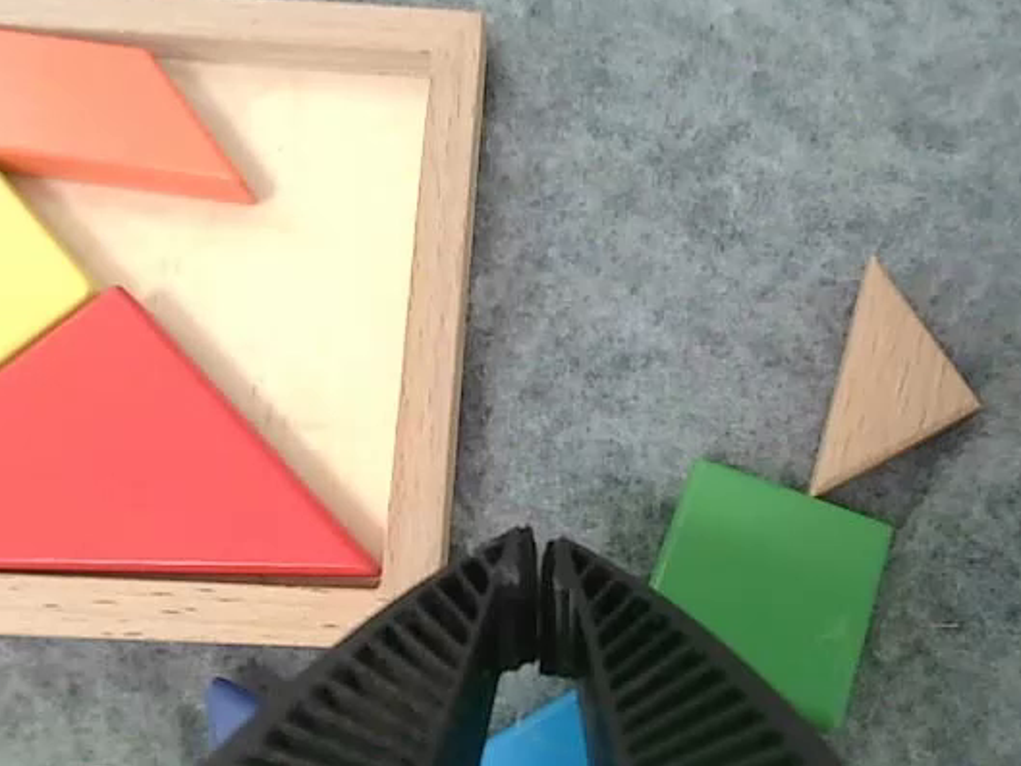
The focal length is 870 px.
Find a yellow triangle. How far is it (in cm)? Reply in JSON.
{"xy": [8, 274], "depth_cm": 15.4}
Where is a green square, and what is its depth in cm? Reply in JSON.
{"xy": [771, 581], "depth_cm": 14.6}
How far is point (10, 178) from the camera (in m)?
0.167
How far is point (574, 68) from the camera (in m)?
0.184
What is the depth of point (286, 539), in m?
0.146
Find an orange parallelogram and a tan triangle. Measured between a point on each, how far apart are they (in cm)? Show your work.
Orange parallelogram: at (95, 118), depth ≈ 16.3 cm
Tan triangle: at (890, 383), depth ≈ 16.1 cm
Difference in the image plane ≈ 15.5 cm
Depth difference = 16.3 − 16.1 = 0.2 cm
Total distance = √(difference in the image plane² + depth difference²) = √(15.5² + 0.2²) = 15.5 cm
